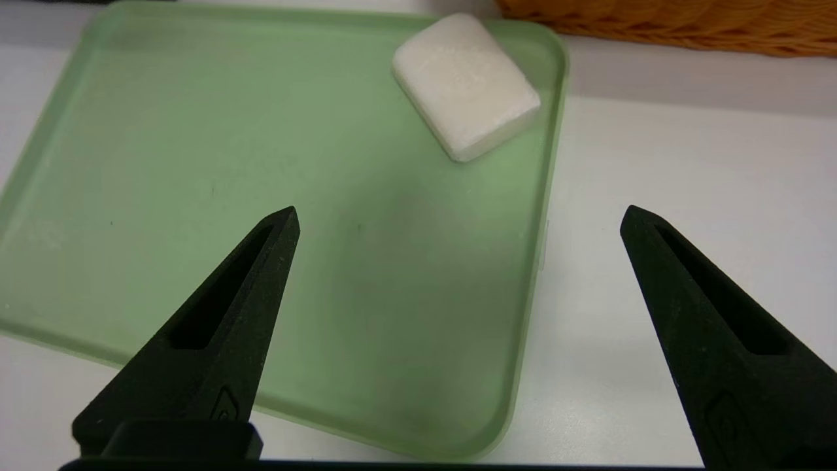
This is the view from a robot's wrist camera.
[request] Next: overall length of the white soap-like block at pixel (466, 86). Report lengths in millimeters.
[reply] I make the white soap-like block at pixel (466, 86) about 85 millimeters.
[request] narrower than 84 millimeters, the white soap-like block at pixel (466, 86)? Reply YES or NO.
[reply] YES
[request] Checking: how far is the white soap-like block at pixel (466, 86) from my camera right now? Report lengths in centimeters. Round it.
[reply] Close to 25 centimeters.
